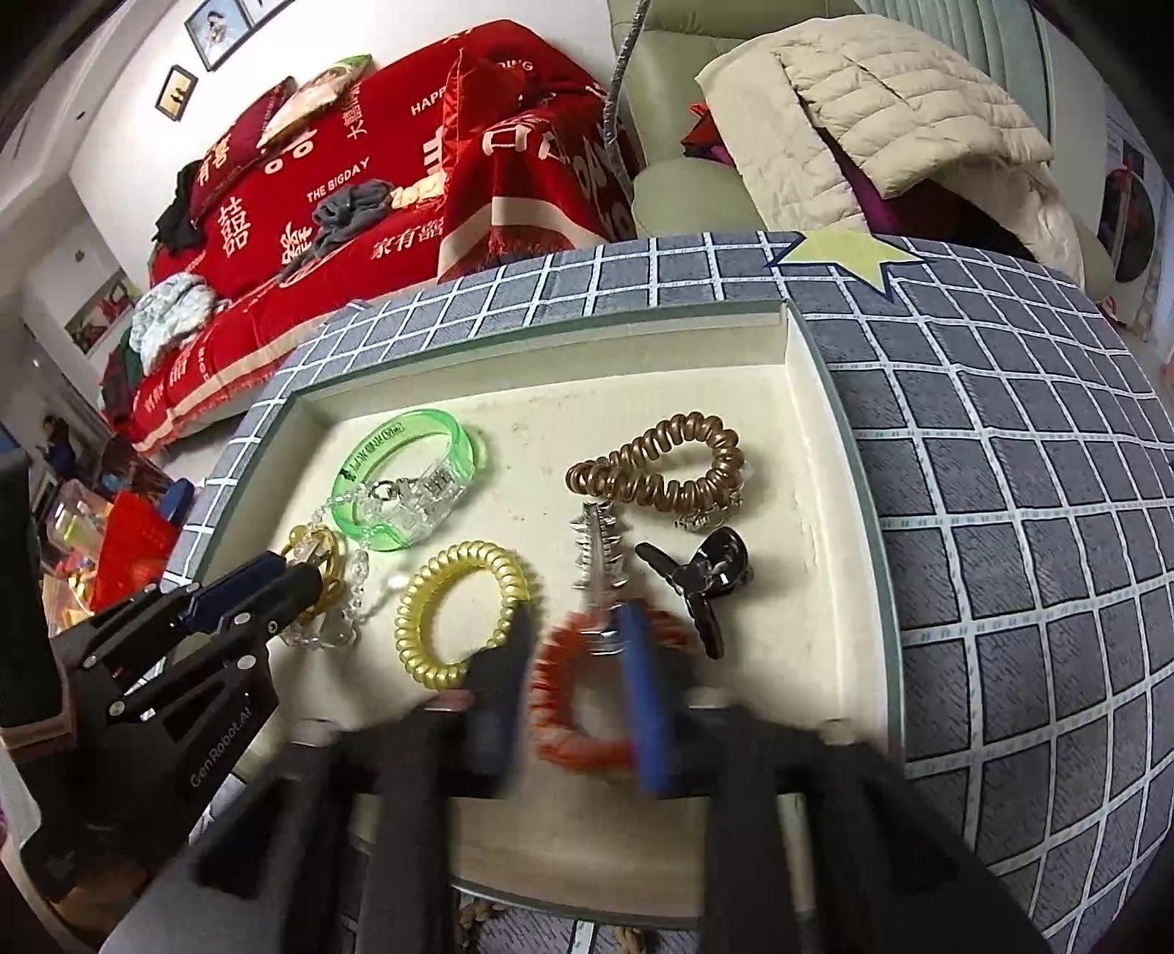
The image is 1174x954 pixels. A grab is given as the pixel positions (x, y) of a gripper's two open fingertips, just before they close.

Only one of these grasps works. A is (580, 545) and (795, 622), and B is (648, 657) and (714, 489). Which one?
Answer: A

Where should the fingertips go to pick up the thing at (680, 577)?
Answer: [[648, 624], [757, 547]]

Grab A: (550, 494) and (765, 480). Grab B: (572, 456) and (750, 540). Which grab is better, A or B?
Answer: A

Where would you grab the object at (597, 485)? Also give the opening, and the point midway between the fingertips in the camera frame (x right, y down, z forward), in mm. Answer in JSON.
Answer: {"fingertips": [[577, 540], [741, 434]], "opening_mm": 75, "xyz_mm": [33, -6, 162]}

